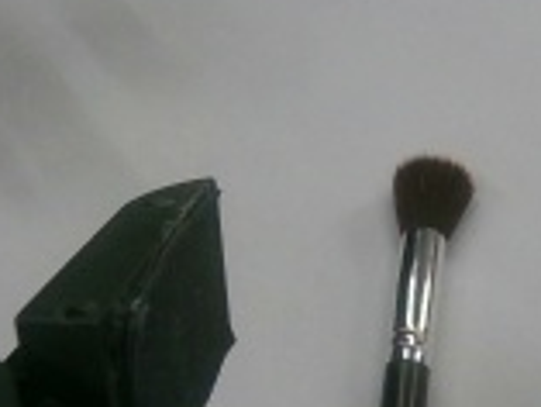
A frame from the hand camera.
the surface at (270, 53) vs the surface at (225, 170) farther ... surface at (270, 53)
the brush seen at (404, 391) vs the surface at (105, 29) farther ... surface at (105, 29)
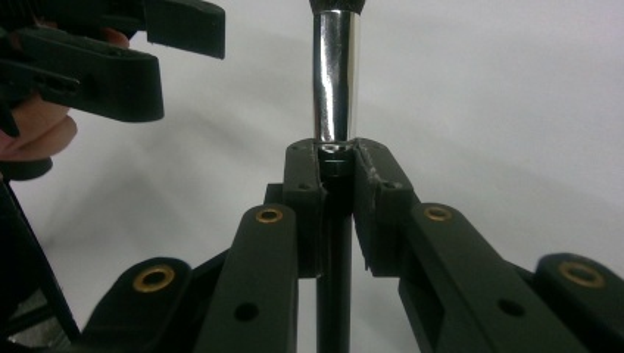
the surface at (459, 52) vs the surface at (420, 300) farther ... surface at (459, 52)
the surface at (208, 53) vs the makeup brush seen at (336, 81) farther ... surface at (208, 53)
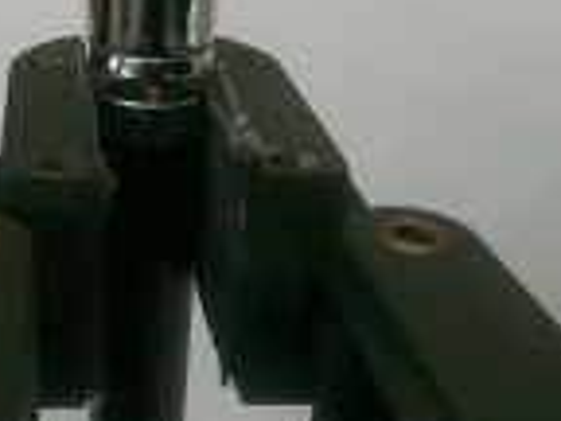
the surface at (165, 228) vs the surface at (481, 114) farther ... surface at (481, 114)
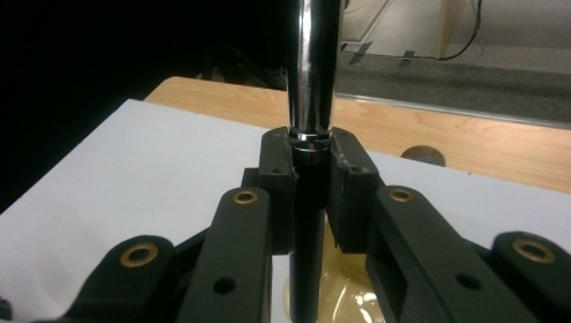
the cream cup seen at (337, 288) vs the surface at (233, 155) farther ... surface at (233, 155)
